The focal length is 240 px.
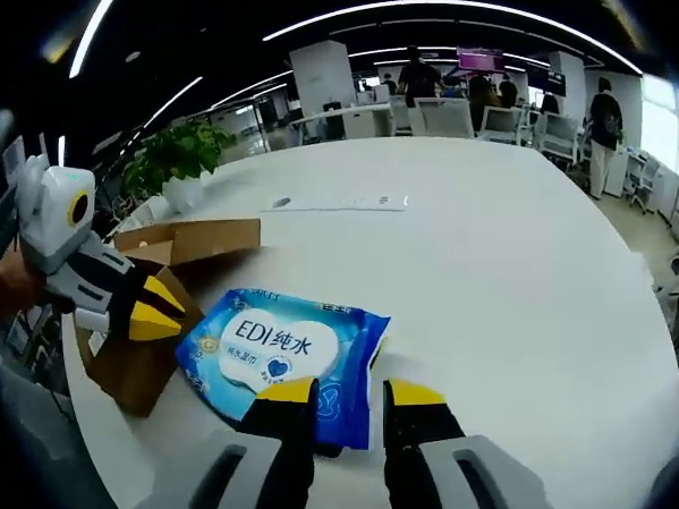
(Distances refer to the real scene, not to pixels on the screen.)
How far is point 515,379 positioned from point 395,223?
0.847 feet

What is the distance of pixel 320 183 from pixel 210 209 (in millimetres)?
329

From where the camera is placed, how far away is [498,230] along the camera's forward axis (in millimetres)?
284

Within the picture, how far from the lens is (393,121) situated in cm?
261.7

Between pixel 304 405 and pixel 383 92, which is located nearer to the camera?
pixel 304 405

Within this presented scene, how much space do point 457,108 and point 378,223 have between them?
1755 millimetres

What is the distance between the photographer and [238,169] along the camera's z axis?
956mm

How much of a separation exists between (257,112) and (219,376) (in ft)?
21.242

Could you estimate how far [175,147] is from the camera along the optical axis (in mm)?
538

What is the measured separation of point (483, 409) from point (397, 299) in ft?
0.441

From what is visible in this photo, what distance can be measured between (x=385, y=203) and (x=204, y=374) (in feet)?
1.172

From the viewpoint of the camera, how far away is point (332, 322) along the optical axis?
182mm

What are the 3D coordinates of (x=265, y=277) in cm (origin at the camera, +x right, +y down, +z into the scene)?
(-9.6, 2.9, 30.3)

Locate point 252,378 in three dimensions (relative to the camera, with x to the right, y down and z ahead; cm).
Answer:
(-6.5, 9.0, 15.2)

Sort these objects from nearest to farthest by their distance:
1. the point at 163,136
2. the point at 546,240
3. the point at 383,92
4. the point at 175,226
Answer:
the point at 546,240 < the point at 175,226 < the point at 163,136 < the point at 383,92

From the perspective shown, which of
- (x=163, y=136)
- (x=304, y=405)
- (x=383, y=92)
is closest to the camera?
(x=304, y=405)

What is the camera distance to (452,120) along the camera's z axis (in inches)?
61.16

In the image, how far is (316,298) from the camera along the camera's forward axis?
0.255 m

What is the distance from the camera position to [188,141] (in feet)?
1.757

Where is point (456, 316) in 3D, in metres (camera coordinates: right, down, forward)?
(0.108, 0.057, 0.198)

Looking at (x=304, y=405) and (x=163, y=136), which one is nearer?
(x=304, y=405)

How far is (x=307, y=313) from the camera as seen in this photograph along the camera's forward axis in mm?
193

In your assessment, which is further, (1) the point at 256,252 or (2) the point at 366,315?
(1) the point at 256,252
